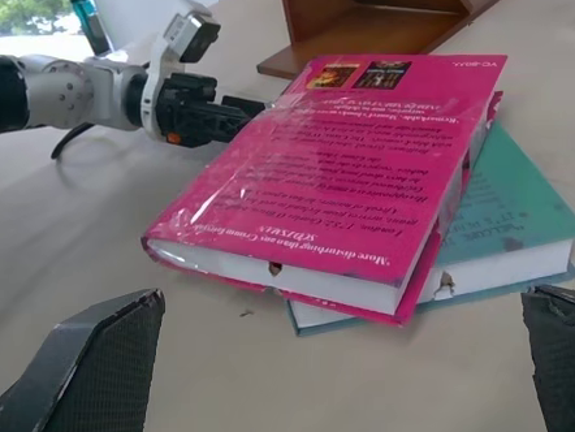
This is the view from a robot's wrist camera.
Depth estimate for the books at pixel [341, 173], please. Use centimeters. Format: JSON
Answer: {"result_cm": 31.0}
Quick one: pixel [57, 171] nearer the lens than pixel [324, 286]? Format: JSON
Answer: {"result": false}
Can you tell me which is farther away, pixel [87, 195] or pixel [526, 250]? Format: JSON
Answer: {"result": "pixel [87, 195]"}
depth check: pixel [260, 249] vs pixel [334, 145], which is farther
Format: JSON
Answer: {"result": "pixel [334, 145]"}
